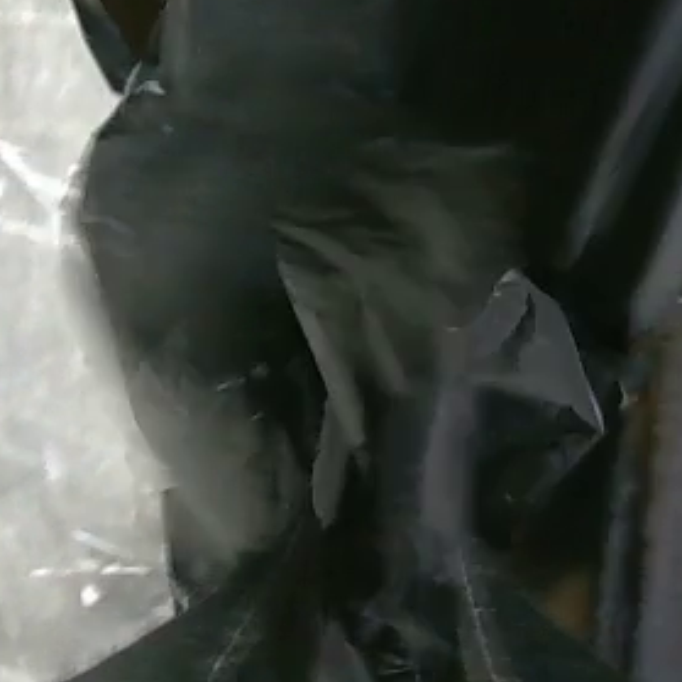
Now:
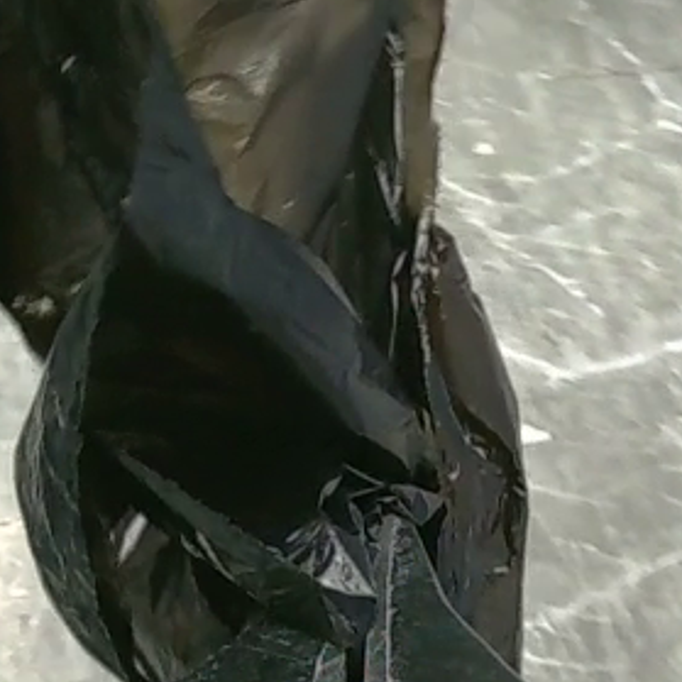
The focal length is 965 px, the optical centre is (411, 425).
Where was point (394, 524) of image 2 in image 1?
moved
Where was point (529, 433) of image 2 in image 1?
hidden
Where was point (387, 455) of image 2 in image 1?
moved
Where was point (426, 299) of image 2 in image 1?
moved
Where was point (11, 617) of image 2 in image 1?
out of view
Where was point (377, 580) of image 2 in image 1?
on the gripper
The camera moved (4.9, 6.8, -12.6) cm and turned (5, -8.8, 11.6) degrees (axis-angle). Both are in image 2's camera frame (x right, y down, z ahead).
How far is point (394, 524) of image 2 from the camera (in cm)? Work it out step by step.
In image 1: it moved, so can't triangulate
Estimated depth ≈ 14.2 cm
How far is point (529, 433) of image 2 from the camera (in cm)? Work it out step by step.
In image 1: hidden, so can't triangulate
Estimated depth ≈ 50.7 cm
